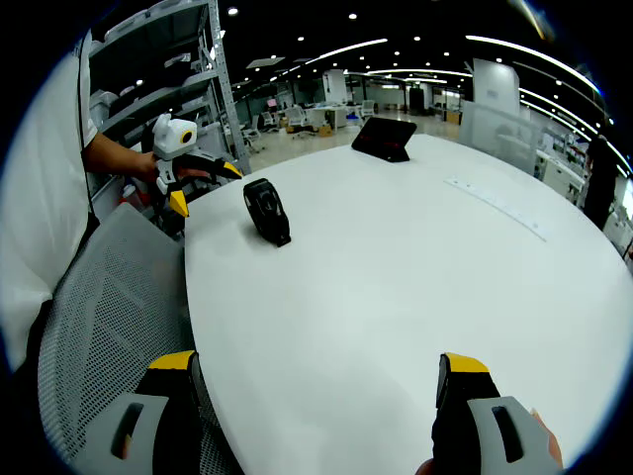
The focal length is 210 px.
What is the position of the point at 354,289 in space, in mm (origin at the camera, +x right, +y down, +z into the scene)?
(40, 44, 233)

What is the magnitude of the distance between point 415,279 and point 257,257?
21.5 cm

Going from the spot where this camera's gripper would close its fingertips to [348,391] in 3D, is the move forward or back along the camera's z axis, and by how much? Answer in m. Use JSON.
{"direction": "forward", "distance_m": 0.026}

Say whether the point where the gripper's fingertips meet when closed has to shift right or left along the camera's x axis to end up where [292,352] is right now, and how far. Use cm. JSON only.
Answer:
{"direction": "left", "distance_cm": 3.0}

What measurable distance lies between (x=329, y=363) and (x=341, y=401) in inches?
1.52

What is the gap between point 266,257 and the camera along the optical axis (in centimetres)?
29.1

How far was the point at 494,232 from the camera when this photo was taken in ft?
0.870

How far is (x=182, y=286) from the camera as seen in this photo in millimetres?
305

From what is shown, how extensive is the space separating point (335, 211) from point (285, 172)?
0.267m

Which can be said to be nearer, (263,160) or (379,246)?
(379,246)

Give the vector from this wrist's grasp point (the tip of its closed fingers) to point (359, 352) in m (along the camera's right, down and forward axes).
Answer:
(0.033, 0.033, 0.052)

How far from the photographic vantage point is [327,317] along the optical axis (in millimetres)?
211

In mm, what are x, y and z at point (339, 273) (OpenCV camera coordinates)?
(25, 27, 253)

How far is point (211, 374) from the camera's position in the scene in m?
0.169

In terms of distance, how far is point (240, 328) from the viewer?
211mm

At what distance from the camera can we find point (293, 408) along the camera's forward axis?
0.144 m

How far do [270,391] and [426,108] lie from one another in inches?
275.04

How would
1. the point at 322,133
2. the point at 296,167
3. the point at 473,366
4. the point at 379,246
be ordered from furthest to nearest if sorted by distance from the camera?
1. the point at 322,133
2. the point at 296,167
3. the point at 379,246
4. the point at 473,366

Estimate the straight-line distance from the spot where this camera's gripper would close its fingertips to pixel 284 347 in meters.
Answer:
0.083

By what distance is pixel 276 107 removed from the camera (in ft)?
16.417

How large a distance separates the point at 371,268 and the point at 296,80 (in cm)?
704.8

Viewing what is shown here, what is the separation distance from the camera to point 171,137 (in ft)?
0.819

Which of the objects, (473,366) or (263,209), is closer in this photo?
(473,366)

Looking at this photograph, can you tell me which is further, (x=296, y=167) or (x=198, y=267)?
(x=296, y=167)

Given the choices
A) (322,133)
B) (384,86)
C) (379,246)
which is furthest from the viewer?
(384,86)

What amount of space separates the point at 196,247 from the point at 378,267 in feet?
1.037

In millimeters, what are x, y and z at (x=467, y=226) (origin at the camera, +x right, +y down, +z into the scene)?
(247, -42, 285)
